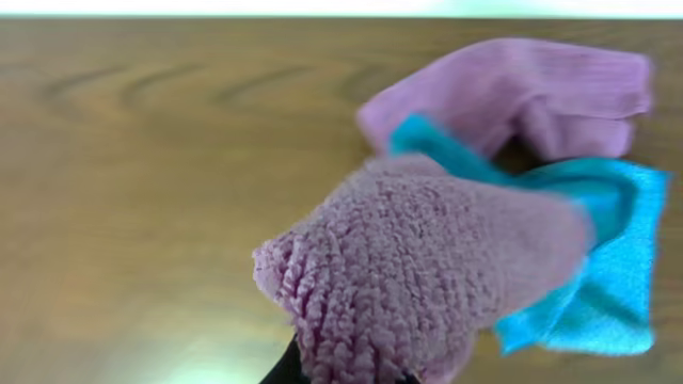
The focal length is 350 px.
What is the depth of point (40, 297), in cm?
33.2
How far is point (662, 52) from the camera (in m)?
0.364
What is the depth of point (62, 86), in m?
0.387
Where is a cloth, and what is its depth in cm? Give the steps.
Pixel: (551, 92)
Opposite edges: (381, 92), (648, 104)
Size in the image = √((648 − 381)² + (104 − 92)²) = 267 px
True size ≈ 25.7 cm
Distance from the camera = focal length × true size / size in the image = 350 × 25.7 / 267 = 33.7 cm
